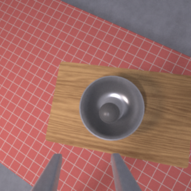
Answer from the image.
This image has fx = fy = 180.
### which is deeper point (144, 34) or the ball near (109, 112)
point (144, 34)

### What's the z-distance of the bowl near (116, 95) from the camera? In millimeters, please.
474 millimeters

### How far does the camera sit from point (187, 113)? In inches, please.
17.6 inches

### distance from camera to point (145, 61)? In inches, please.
19.0 inches

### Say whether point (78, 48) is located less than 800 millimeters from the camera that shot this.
yes

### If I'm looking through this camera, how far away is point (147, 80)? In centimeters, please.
47.3 centimeters

